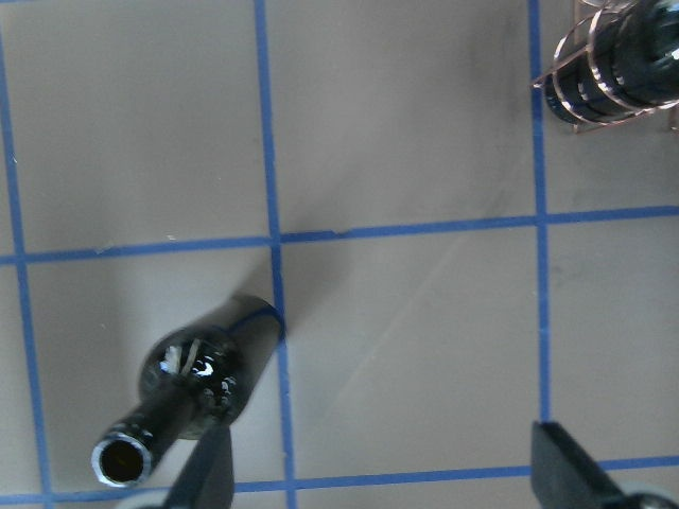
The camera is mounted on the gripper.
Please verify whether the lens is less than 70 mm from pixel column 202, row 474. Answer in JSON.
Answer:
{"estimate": false}
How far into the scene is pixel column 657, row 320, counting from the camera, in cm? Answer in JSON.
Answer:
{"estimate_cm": 45.2}
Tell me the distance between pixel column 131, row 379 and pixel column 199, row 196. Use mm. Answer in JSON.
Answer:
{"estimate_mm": 187}
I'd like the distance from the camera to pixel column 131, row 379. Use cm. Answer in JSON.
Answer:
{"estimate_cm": 46.7}
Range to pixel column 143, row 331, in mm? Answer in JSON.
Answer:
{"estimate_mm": 463}
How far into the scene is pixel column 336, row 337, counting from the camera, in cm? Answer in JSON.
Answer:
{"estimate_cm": 46.0}
